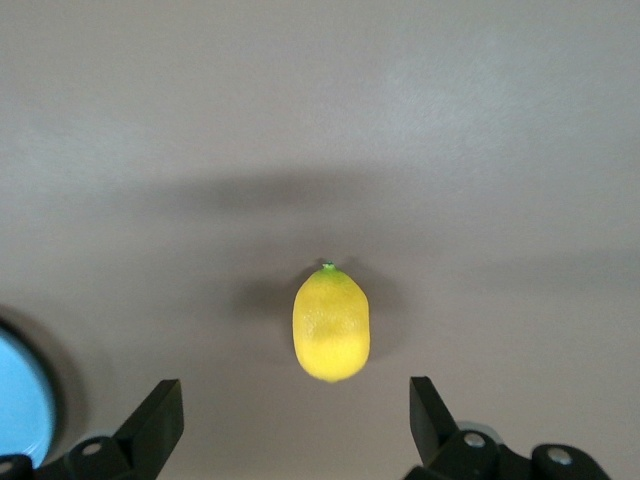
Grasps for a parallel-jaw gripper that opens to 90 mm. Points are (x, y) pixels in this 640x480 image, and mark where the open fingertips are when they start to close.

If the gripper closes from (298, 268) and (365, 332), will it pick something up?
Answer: No

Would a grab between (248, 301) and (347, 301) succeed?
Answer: No

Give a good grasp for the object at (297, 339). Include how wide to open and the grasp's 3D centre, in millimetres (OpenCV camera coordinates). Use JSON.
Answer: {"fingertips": [[283, 318], [383, 320]], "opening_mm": 79, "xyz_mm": [8, 61, 305]}

